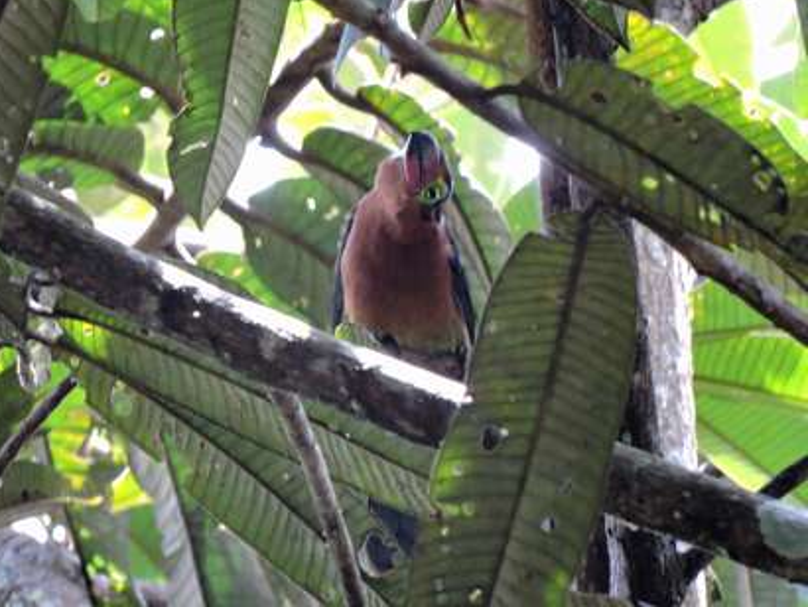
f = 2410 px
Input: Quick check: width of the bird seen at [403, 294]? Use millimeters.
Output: 89 millimeters
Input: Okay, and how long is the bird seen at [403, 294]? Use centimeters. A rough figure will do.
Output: 29 centimeters
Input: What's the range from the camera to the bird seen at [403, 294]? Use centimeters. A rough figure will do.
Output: 160 centimeters
